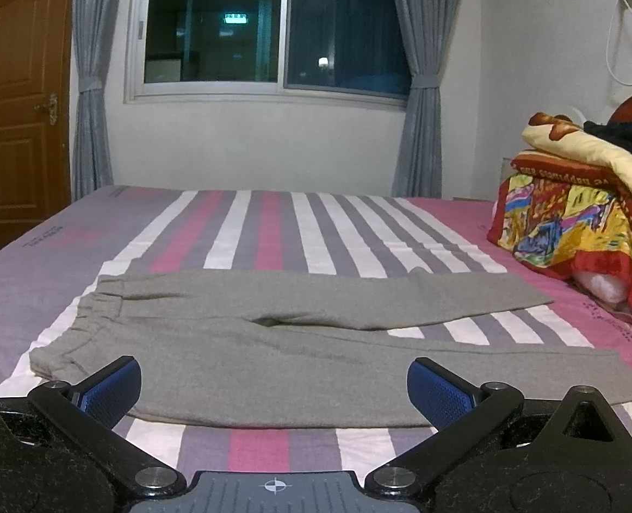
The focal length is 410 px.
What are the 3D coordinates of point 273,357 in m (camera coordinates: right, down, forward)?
(-0.053, 0.129, 0.507)

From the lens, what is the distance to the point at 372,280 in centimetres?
78.5

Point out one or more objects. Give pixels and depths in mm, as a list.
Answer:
- brown wooden door (15, 98): 1865 mm
- grey knit pants (303, 338): 551 mm

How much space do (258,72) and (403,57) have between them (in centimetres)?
89.5

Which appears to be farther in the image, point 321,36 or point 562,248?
point 321,36

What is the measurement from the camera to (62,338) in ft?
1.50

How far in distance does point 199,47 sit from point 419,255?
1.89 m

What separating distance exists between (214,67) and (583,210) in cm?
204.1

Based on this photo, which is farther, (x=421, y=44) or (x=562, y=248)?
(x=421, y=44)

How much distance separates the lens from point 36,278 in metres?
0.65

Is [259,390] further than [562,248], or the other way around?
[562,248]

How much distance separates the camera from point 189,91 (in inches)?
83.16

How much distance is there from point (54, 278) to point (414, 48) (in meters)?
2.20

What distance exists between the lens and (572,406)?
3.00 inches

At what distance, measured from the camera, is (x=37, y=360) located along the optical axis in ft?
1.31

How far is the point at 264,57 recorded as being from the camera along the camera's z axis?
2.15 meters

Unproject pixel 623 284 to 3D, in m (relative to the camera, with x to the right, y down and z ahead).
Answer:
(0.673, 0.057, 0.693)

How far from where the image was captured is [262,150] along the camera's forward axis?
2265 mm
